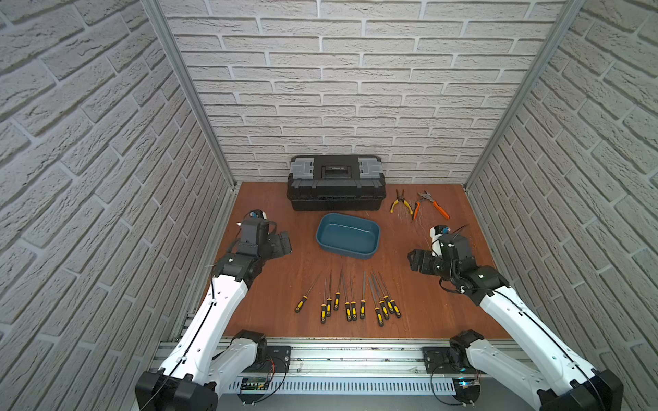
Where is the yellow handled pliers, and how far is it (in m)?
(398, 199), 1.161 m
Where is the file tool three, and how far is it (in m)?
(329, 300), 0.869 m
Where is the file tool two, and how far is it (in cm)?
(324, 306), 85.0 cm
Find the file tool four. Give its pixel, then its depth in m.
(338, 293), 0.881 m
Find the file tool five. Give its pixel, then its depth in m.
(348, 309), 0.842 m
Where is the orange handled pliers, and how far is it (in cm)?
(425, 195), 118.0 cm
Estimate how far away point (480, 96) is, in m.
0.93
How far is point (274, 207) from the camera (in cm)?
113.5
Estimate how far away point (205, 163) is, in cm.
102.9
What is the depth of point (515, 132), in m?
0.95
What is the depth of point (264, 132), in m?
1.05
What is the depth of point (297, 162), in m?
1.07
